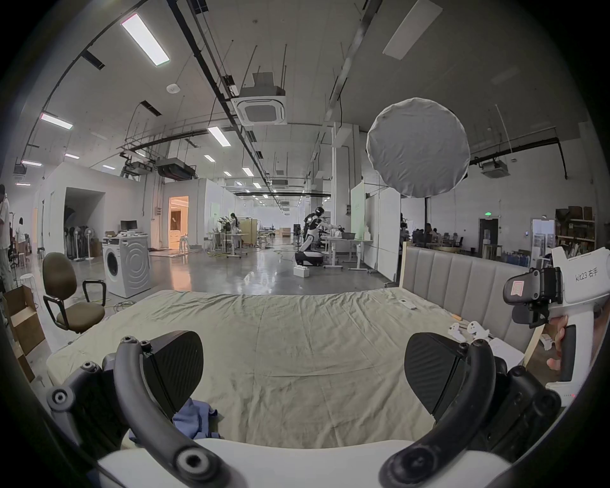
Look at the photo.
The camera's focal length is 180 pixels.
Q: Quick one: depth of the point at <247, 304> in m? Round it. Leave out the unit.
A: 1.1
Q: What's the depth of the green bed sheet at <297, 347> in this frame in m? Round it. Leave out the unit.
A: 0.7
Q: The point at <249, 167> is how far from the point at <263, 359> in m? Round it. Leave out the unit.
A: 8.1
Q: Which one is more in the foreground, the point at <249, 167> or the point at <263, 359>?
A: point at <263, 359>
